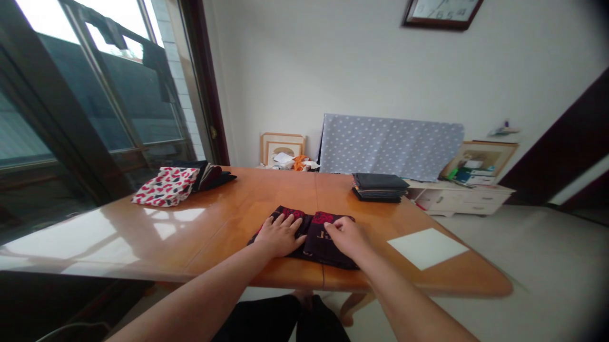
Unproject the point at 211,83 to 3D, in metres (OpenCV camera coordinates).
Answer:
(-0.729, -0.941, 1.176)

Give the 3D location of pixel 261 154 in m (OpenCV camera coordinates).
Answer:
(-0.518, -0.332, 1.779)

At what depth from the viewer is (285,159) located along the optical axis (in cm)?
159.3

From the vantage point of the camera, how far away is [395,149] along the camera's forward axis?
149.8 cm

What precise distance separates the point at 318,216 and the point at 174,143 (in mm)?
2114

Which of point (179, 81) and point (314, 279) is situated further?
point (179, 81)

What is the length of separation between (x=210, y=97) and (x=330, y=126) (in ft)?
3.348

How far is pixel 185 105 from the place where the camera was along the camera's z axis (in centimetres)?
127.3

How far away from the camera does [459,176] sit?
1.763 meters

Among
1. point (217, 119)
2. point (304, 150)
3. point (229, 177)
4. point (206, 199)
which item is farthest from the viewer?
point (304, 150)

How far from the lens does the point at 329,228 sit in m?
0.363

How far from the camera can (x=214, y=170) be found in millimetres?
742

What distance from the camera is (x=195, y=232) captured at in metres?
0.438

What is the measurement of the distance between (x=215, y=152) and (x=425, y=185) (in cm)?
214.2

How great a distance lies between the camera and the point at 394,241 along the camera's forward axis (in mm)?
445

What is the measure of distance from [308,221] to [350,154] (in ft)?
3.974

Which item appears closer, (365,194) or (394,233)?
(394,233)

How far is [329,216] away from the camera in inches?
19.48

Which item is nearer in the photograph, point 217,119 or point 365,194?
point 365,194

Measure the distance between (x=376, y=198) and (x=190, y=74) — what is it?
1.654 meters

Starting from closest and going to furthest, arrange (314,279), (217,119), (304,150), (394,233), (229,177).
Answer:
(314,279), (394,233), (229,177), (217,119), (304,150)

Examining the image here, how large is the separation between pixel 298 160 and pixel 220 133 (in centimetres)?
79.6

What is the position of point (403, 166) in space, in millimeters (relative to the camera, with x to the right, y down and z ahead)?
(1024, -131, 1595)
